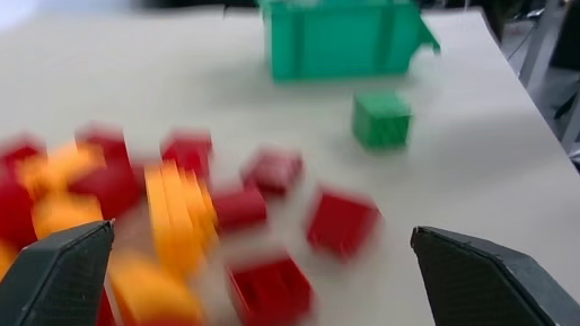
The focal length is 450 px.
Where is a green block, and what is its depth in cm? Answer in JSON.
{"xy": [381, 116], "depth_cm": 31.6}
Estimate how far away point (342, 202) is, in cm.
23.2
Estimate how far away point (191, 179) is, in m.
0.252
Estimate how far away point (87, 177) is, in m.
0.259
